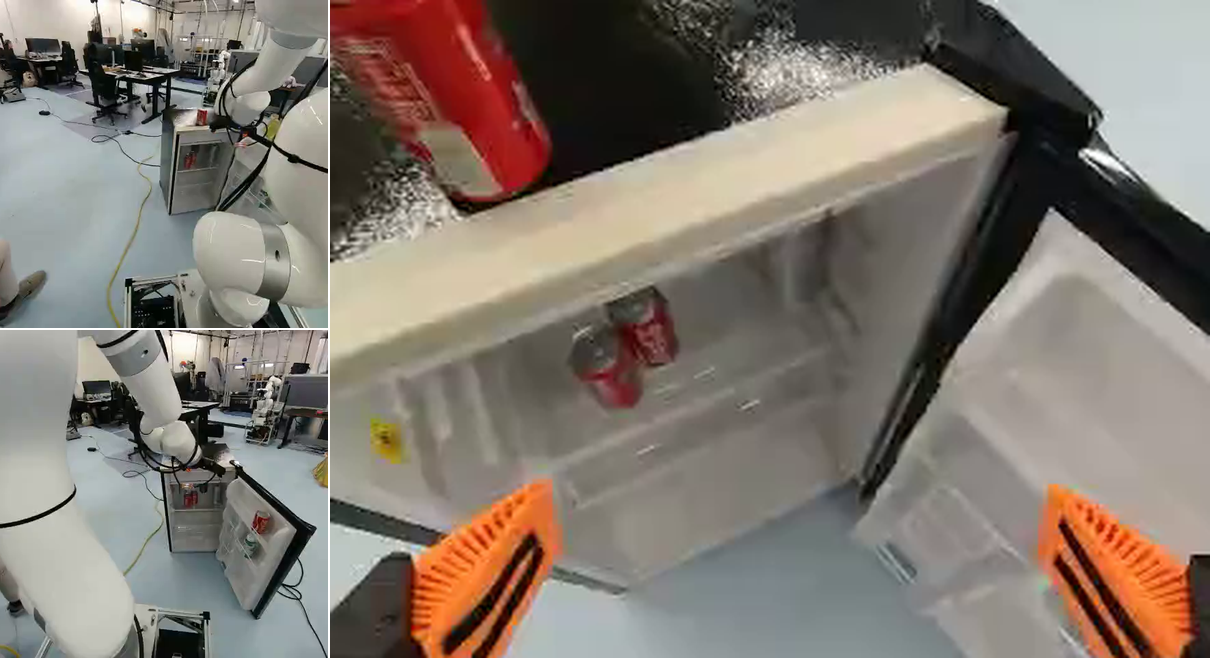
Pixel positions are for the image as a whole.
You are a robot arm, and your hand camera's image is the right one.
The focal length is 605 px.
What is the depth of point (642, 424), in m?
0.641
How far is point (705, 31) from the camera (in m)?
0.336
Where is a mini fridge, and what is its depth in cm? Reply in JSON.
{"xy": [550, 230], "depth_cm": 27.7}
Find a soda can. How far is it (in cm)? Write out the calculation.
Location: (427, 52)
Endpoints: (365, 96), (482, 4)
Size in the image = √((482 − 365)² + (96 − 4)²) = 149 px
Physical size ≈ 5.7 cm
Distance from the camera = focal length × physical size / size in the image = 605 × 5.7 / 149 = 23.1 cm
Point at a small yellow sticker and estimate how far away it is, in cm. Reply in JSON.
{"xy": [389, 442], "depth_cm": 39.7}
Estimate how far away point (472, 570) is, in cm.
13.6
